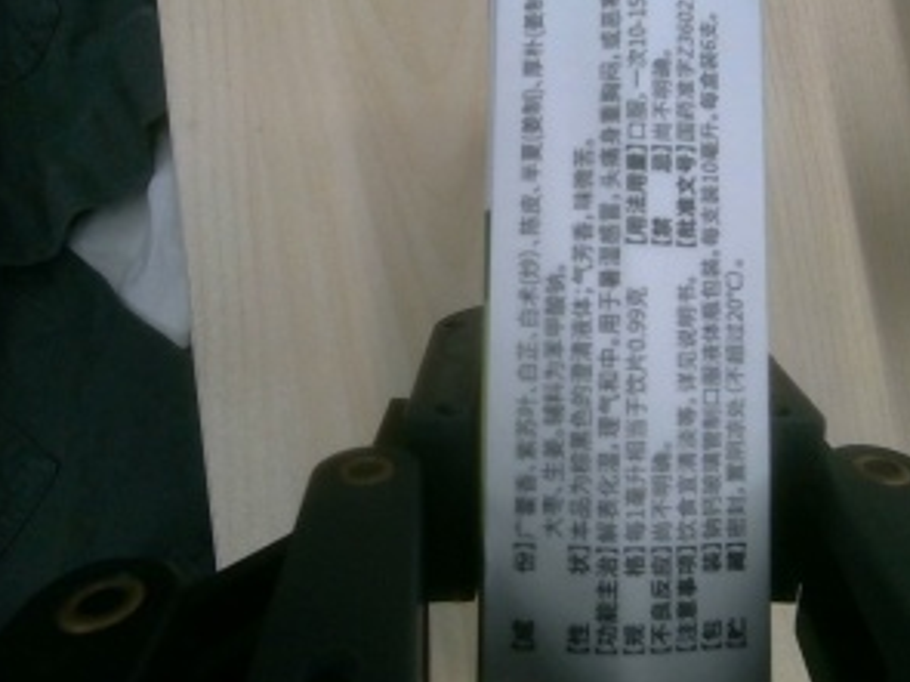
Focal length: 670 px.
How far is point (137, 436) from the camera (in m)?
0.236
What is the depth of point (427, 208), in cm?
15.6
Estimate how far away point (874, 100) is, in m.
0.163
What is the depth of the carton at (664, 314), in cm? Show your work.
Actual span ≈ 3.0 cm
Opposite edges: (488, 314), (766, 314)
Apparent span = 766 - 488 = 278 px
Distance = focal length · actual span / apparent span = 670 · 3.0 / 278 = 7.2 cm
